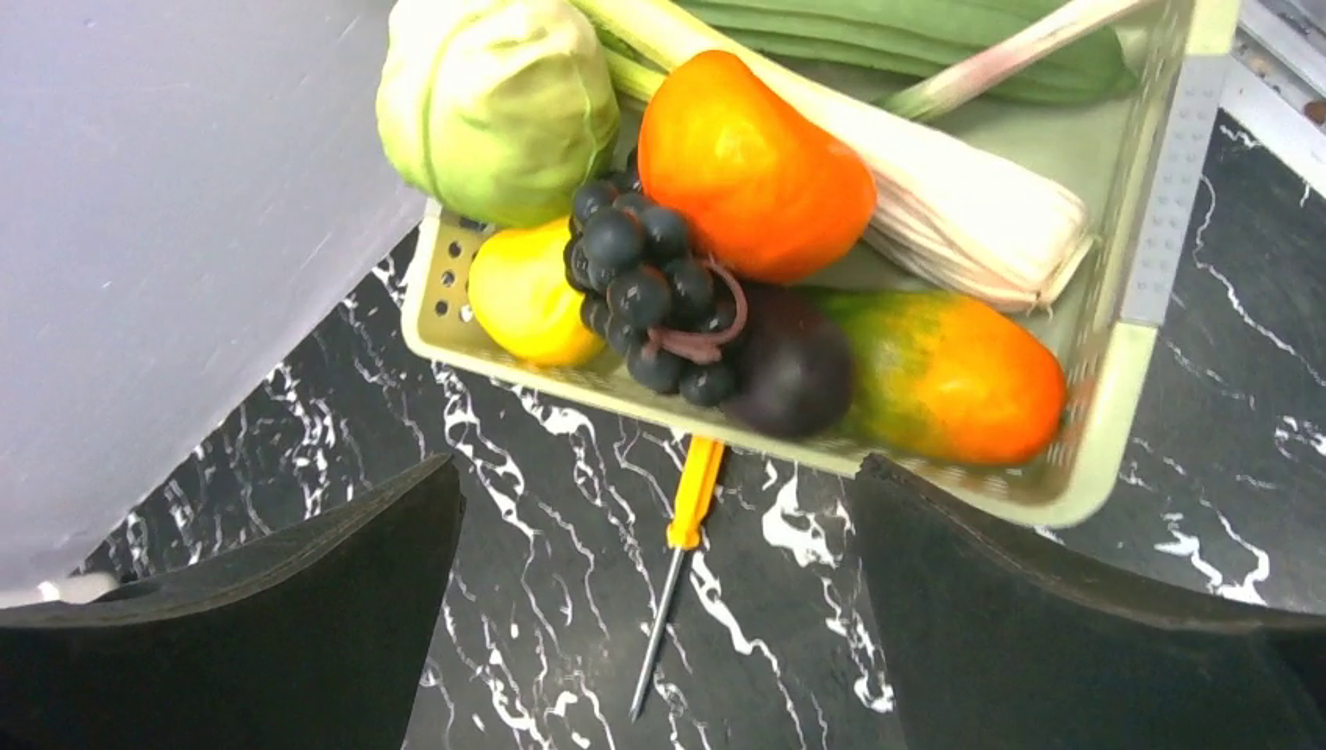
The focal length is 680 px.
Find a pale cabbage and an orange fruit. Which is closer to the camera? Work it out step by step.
Pale cabbage: pixel (493, 94), depth ≈ 23.4 cm
Orange fruit: pixel (749, 142), depth ≈ 20.0 cm
Comparison: 20.0 < 23.4
Closer to the camera: orange fruit
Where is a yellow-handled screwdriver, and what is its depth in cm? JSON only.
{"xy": [680, 541], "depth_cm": 32.7}
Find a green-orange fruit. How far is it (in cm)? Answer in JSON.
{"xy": [938, 375], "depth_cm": 23.8}
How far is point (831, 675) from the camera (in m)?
0.304
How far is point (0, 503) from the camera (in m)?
0.482
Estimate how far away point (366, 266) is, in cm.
45.9
